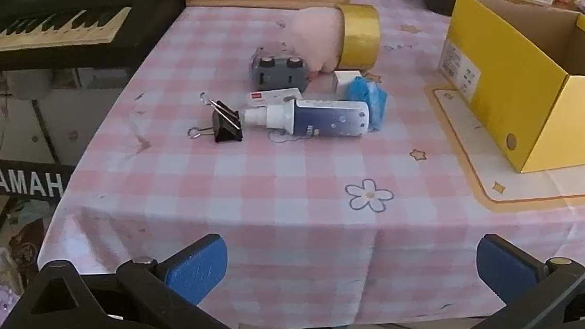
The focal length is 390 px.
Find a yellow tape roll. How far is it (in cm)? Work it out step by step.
Pixel: (359, 37)
Edges: (342, 36), (380, 38)
Size in pixels = √((380 − 342)² + (38 − 36)²) = 38 px
True size ≈ 4.3 cm
Depth = focal length × true size / size in pixels = 390 × 4.3 / 38 = 44.1 cm
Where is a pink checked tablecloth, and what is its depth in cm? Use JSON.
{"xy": [271, 195], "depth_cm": 30.6}
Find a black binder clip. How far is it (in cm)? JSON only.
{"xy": [225, 122], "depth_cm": 34.3}
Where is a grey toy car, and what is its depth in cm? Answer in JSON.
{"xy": [279, 70], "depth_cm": 39.5}
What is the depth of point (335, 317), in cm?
39.5
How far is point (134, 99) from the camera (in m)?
0.379
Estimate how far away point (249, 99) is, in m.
0.378
